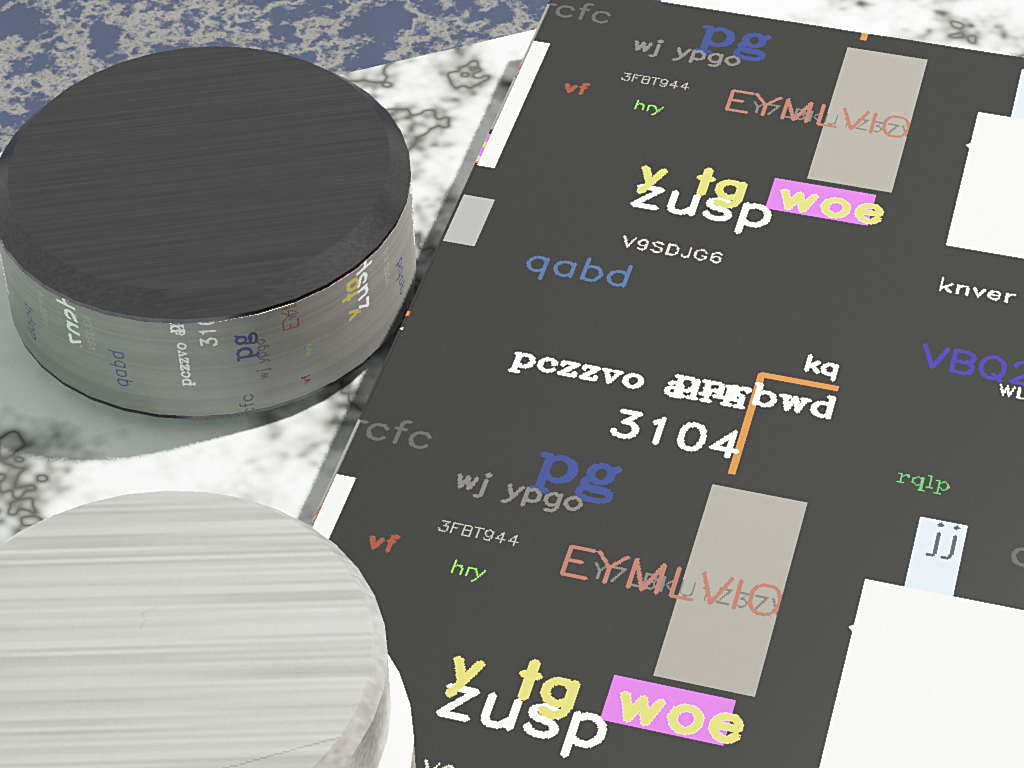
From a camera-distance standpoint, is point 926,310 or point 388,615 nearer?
point 388,615

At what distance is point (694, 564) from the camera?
45.8 centimetres

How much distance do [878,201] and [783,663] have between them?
126 mm

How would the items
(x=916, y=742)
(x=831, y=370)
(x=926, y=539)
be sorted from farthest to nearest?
1. (x=831, y=370)
2. (x=926, y=539)
3. (x=916, y=742)

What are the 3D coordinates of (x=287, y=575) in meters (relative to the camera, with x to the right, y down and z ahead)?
(-0.031, 0.026, 0.352)

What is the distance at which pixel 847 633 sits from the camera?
0.45 meters

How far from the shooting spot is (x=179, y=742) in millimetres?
331

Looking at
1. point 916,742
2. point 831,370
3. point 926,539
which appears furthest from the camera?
point 831,370

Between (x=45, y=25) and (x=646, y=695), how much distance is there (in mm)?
1809

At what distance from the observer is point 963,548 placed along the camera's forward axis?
46.0 cm

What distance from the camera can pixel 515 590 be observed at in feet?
1.49

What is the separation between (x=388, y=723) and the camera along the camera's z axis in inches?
13.69

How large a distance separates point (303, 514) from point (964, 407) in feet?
0.42

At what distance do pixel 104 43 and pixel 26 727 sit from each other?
1860 millimetres

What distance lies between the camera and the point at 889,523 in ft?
1.52

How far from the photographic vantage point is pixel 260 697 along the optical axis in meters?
0.34

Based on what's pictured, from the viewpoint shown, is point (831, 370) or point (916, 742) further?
point (831, 370)

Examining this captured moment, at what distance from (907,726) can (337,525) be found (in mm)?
109

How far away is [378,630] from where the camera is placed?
0.35 meters

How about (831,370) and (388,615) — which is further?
(831,370)

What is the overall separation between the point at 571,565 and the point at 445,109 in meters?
0.16

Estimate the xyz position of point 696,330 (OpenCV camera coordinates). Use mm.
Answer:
(36, -10, 502)

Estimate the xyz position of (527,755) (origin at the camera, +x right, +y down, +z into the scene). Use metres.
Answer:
(0.003, 0.062, 0.428)
